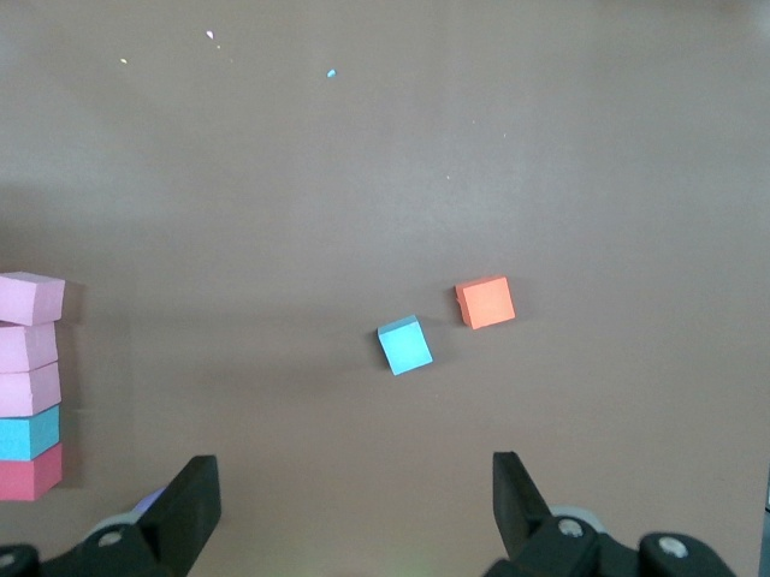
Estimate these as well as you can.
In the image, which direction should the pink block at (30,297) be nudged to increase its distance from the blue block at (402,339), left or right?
Left.
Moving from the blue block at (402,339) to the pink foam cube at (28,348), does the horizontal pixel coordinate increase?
No.
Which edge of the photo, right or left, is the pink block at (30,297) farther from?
Right.
